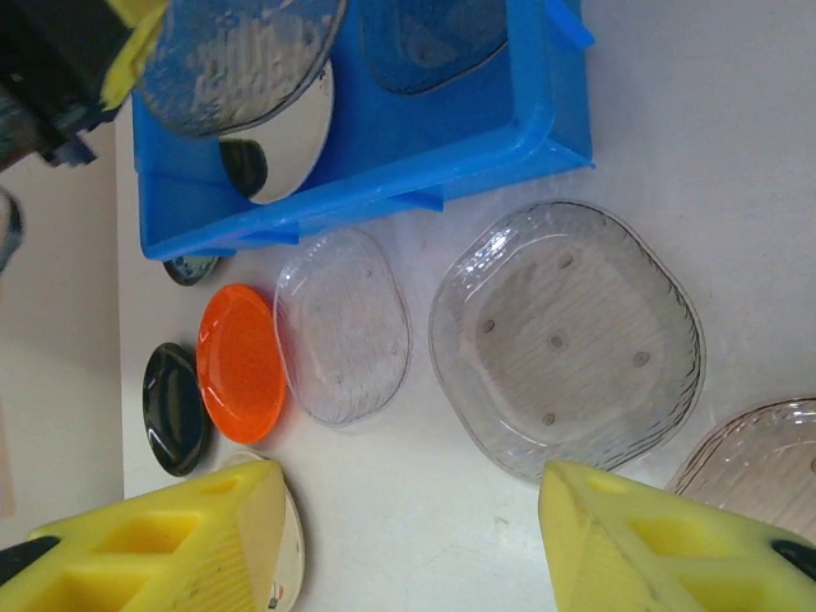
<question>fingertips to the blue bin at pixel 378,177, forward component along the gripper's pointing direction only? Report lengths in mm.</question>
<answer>174</answer>
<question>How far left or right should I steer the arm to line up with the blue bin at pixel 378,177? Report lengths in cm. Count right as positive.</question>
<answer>-1.6</answer>
